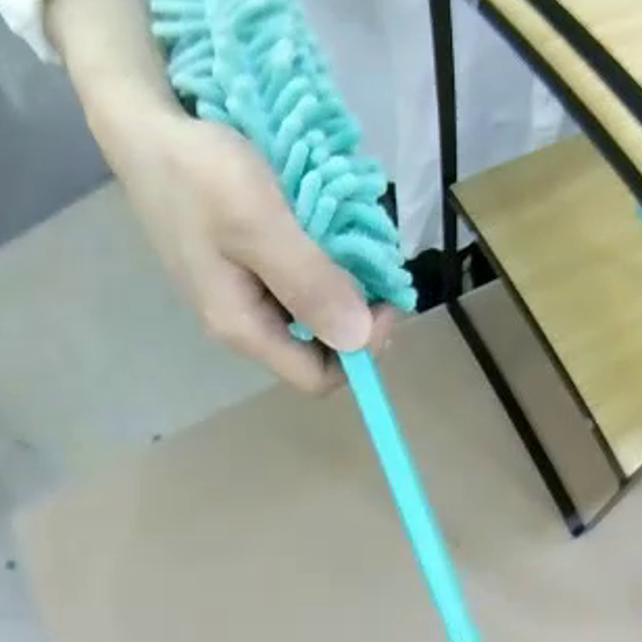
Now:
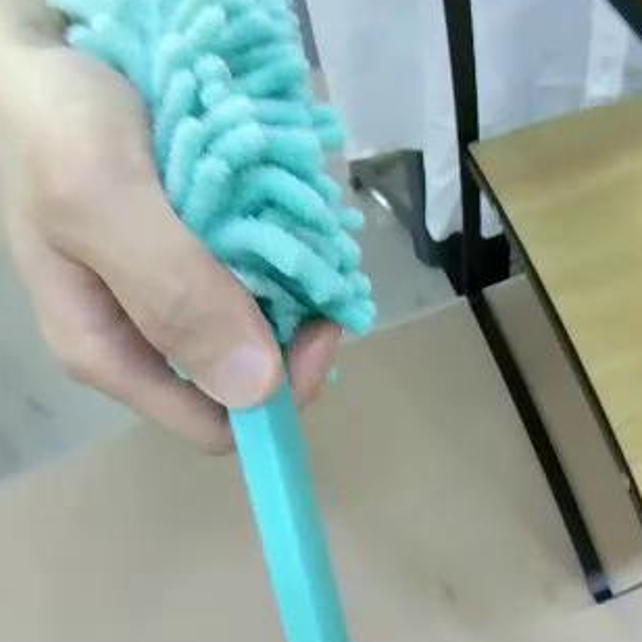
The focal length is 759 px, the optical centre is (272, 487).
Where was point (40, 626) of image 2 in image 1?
[109, 608]
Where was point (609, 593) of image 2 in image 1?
[583, 526]
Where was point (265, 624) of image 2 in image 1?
[308, 582]
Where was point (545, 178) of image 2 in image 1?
[509, 207]
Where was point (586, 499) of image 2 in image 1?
[558, 456]
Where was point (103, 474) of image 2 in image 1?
[153, 473]
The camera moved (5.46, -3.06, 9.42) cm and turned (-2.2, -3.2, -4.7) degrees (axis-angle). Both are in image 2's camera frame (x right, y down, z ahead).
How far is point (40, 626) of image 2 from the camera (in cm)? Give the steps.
In image 1: (109, 608)
Lens distortion: too large to triangulate
Depth ≈ 48.7 cm
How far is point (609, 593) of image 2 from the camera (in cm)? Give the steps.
In image 1: (583, 526)
Lens distortion: too large to triangulate
Depth ≈ 39.9 cm
